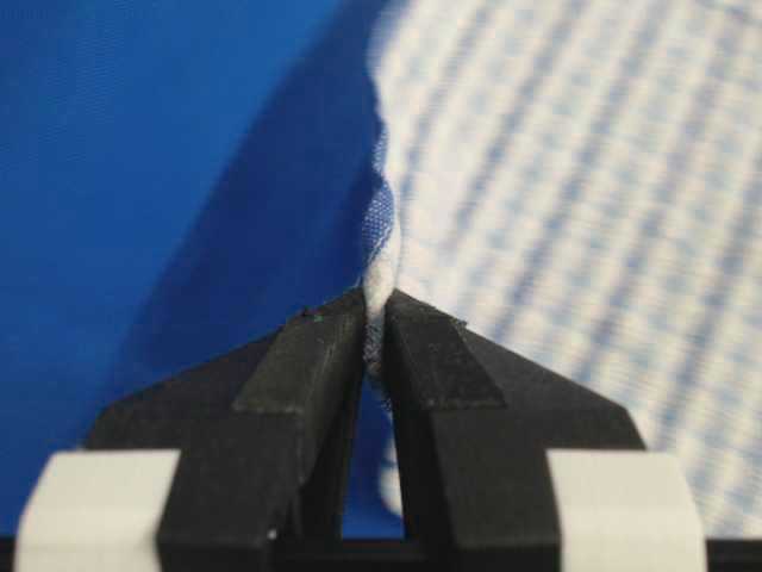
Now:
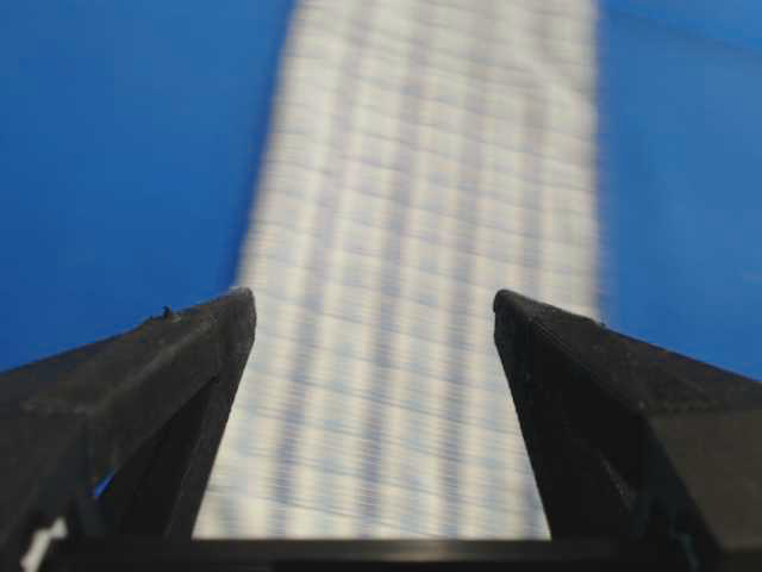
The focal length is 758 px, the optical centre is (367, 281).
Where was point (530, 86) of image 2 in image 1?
out of view
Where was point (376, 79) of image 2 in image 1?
out of view
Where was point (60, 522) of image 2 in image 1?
on the gripper
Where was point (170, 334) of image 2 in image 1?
on the gripper
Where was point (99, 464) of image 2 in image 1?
on the gripper
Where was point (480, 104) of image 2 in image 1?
out of view
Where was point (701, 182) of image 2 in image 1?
out of view
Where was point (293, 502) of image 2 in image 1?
out of view
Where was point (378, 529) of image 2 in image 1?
out of view
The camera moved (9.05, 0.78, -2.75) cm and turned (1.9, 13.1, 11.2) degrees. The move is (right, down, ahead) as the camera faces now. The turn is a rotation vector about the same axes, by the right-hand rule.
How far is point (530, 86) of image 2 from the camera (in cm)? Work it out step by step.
In image 1: out of view, so can't triangulate
Depth ~ 32.4 cm
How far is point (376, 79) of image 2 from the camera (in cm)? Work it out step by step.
In image 1: out of view, so can't triangulate
Depth ~ 30.8 cm
